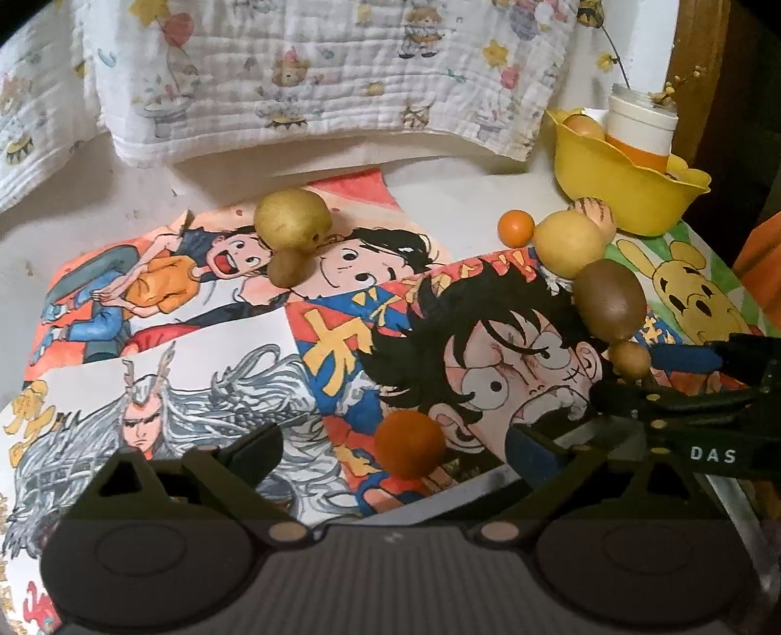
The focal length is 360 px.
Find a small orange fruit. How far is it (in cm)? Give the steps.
Position in the image: (410, 445)
Edge pixels: (374, 445), (446, 445)
Apparent size = 446 - 374 = 72 px
Physical size ~ 3.4 cm
Depth = focal length * physical size / apparent size = 360 * 3.4 / 72 = 17.0 cm
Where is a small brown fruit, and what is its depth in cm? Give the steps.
Position in the image: (288, 266)
Edge pixels: (290, 248), (290, 288)
Apparent size = 288 - 248 = 40 px
Physical size ~ 2.9 cm
Depth = focal length * physical size / apparent size = 360 * 2.9 / 40 = 26.1 cm
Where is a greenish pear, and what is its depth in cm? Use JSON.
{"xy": [293, 218], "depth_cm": 25.1}
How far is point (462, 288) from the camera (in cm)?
26.1
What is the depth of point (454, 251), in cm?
30.0
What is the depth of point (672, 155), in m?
0.33
